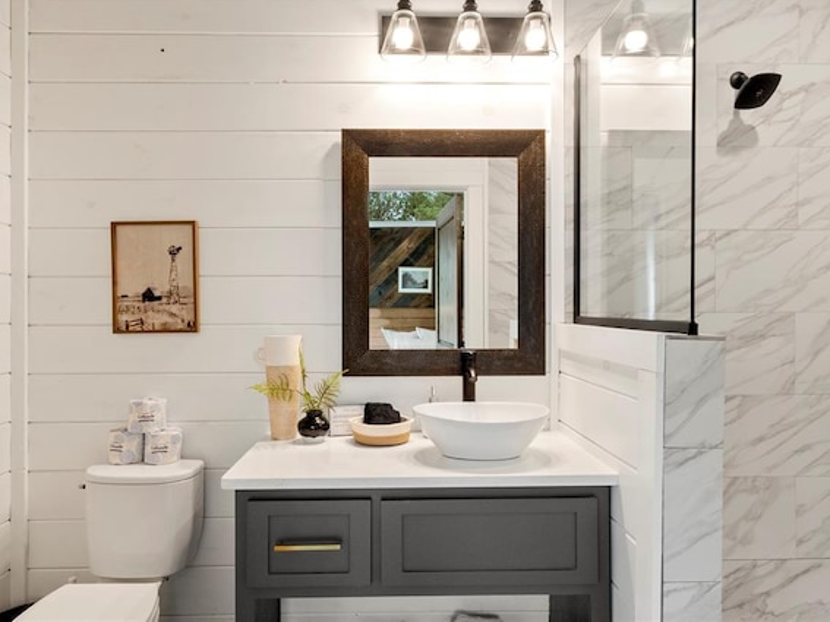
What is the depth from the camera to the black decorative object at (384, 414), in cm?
202.9
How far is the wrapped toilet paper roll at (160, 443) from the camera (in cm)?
208.4
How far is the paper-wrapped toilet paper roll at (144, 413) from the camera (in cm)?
210.0
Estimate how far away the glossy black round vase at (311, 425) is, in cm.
199.6
